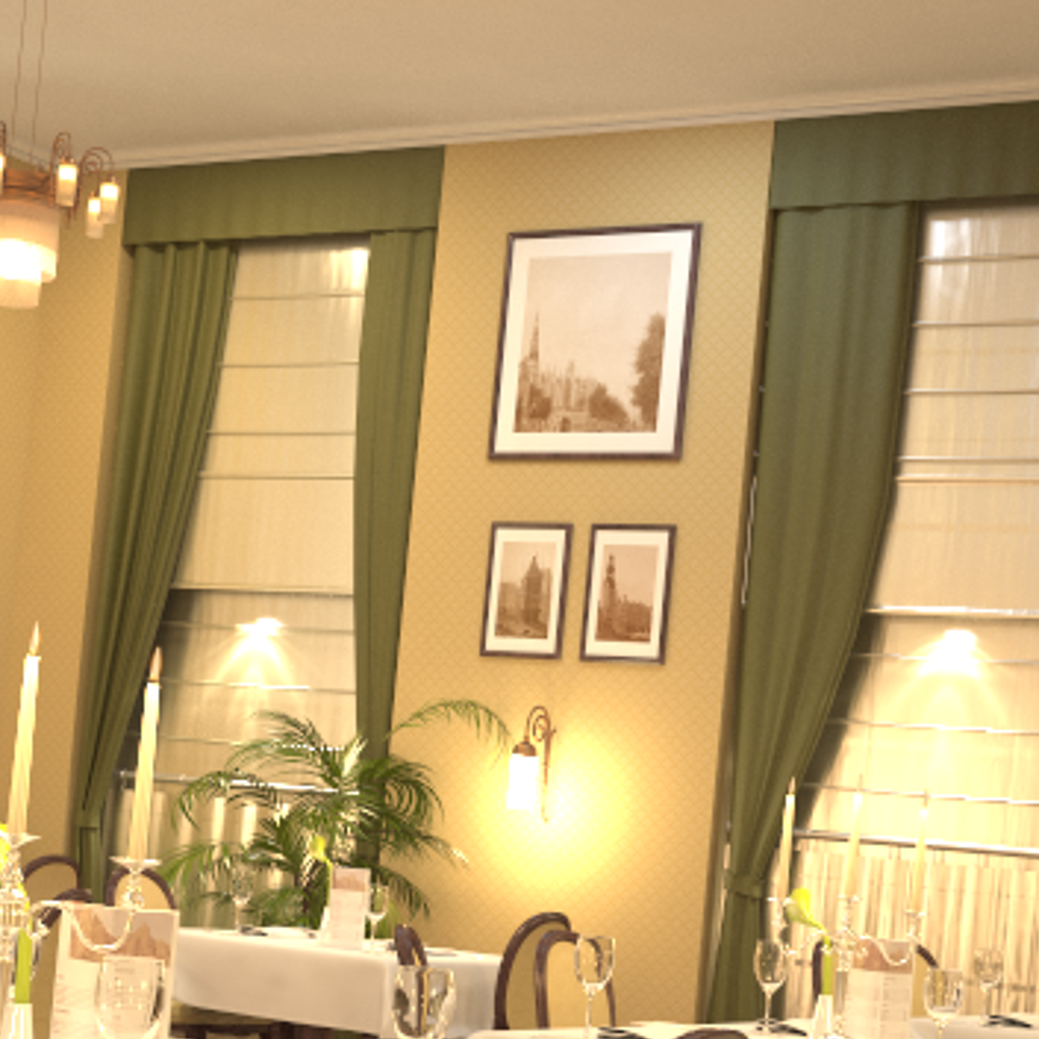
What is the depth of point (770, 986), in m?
6.452
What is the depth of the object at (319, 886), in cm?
925.7
